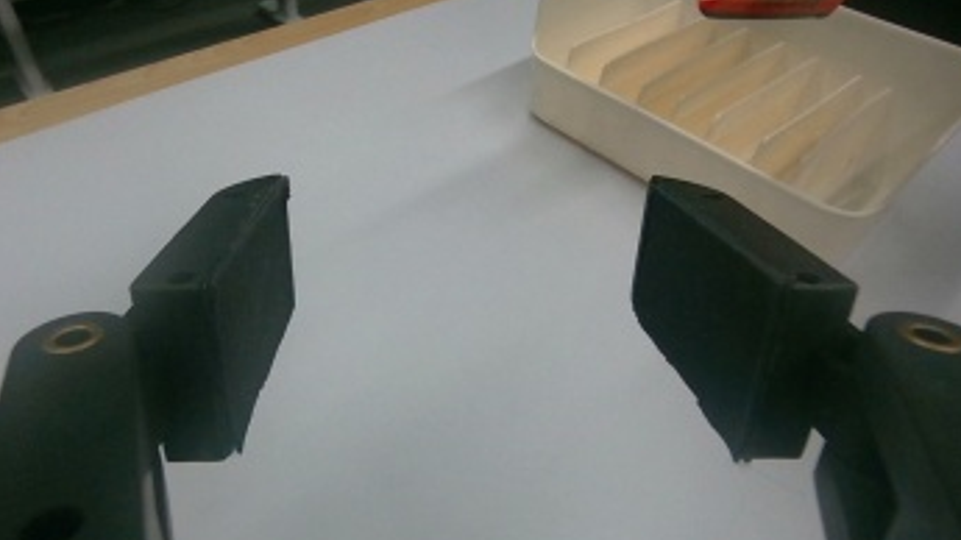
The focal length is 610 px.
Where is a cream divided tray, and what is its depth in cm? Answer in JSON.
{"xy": [878, 98], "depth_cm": 35.6}
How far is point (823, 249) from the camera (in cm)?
31.4
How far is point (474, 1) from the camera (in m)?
0.578
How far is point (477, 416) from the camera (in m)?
0.262
